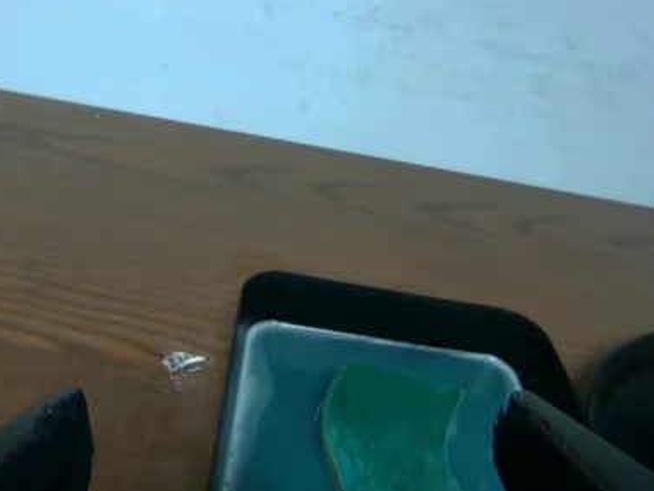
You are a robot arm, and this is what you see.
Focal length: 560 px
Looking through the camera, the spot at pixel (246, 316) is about 0.335 m away.
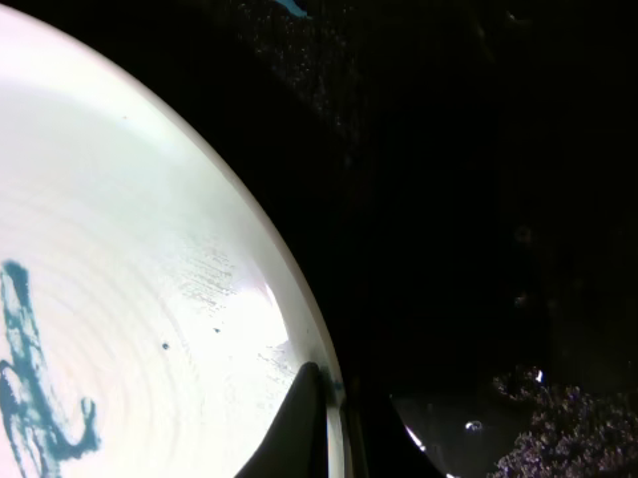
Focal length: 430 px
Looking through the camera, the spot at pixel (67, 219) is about 0.100 m away.
